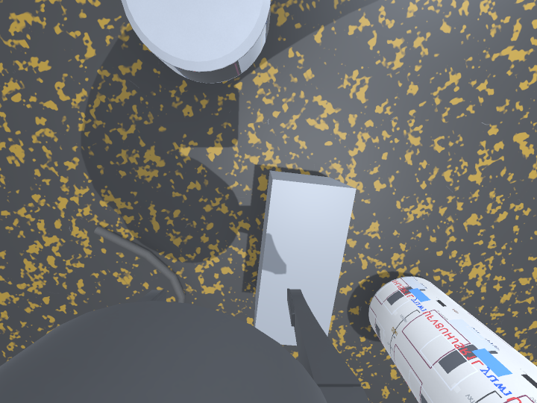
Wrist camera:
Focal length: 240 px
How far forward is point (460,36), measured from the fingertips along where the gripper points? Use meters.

0.062 meters

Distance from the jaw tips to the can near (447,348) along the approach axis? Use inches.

0.5 inches

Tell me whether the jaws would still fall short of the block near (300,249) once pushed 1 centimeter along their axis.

Yes

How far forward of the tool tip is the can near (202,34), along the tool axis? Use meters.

0.025 meters

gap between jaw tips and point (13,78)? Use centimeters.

21.4 centimeters

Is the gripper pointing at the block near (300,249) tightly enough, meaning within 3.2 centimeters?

No

